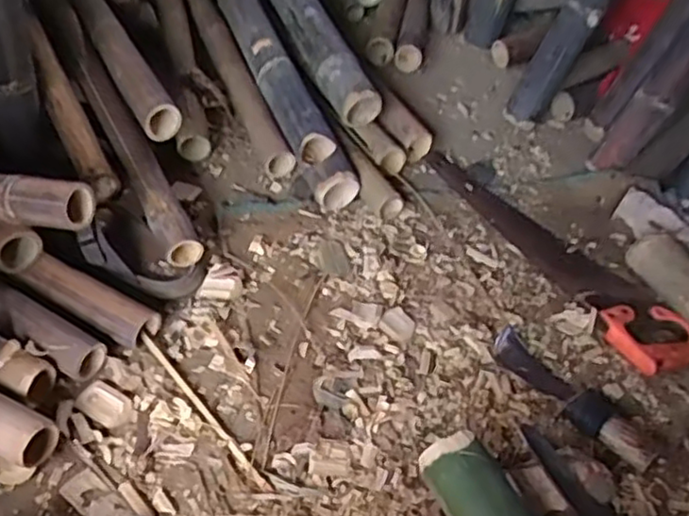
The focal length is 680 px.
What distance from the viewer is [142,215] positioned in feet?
2.942

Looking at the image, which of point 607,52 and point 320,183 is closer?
point 320,183

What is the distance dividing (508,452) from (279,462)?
25.6 centimetres

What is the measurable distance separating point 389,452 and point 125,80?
621 millimetres

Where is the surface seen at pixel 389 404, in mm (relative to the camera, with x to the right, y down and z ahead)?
(51, 171, 783)

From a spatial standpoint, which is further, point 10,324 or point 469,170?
point 469,170

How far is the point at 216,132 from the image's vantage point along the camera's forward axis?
112.8 centimetres

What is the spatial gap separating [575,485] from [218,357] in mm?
419

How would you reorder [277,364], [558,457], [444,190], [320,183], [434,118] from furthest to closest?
[434,118] → [444,190] → [320,183] → [277,364] → [558,457]

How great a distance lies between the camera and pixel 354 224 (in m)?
1.011

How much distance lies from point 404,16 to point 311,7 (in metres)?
0.383

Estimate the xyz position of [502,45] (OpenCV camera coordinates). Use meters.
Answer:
(0.290, -0.387, 1.336)

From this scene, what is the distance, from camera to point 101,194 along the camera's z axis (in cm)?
89.6

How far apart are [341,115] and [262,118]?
4.88 inches

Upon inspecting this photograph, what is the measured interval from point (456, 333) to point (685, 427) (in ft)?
0.966

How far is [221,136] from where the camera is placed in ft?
3.677

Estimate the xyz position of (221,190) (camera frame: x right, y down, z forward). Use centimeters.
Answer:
(-18.5, -9.9, 102.7)

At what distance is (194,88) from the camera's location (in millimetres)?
1122

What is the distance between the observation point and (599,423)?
809mm

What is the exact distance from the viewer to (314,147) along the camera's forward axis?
41.77 inches

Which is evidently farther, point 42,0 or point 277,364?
point 42,0

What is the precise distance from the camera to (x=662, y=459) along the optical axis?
780 millimetres

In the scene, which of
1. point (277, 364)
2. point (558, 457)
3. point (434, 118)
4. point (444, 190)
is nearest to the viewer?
point (558, 457)
